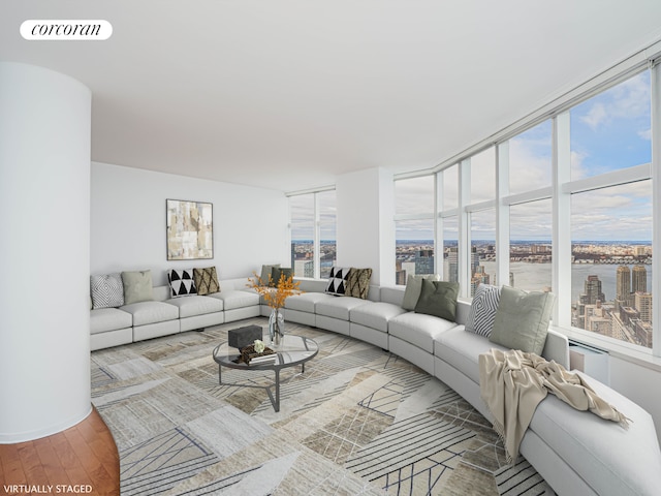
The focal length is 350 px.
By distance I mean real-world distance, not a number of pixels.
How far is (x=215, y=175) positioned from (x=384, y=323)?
4.00 metres

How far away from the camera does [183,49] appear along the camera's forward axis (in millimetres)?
2262

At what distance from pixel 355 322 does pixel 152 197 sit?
3974 mm

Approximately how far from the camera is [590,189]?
2.91 m

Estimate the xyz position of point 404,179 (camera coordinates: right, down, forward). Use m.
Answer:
(1.30, -1.21, 6.11)

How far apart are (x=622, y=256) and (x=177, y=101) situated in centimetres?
389

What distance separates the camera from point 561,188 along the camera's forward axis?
3.12 meters

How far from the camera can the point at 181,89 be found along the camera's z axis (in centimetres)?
285

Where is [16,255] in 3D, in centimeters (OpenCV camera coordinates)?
(-222, 5, 245)

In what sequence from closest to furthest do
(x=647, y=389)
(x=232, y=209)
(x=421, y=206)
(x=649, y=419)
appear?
(x=649, y=419), (x=647, y=389), (x=421, y=206), (x=232, y=209)

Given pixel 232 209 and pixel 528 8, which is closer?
pixel 528 8

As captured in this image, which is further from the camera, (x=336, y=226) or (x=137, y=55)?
(x=336, y=226)

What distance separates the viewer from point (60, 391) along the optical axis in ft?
8.59

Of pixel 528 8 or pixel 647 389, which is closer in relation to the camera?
pixel 528 8

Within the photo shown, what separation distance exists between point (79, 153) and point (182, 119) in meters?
1.07

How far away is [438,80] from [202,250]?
5171 millimetres

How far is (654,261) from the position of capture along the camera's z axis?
2355 millimetres

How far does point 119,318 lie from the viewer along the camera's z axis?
4.51 metres

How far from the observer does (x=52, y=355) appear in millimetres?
2580

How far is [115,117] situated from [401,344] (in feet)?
12.6

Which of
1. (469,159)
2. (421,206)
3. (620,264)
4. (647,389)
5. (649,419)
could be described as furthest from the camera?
(421,206)

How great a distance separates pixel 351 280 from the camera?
570cm

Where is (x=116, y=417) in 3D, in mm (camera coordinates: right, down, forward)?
(-1708, 1354, 2770)
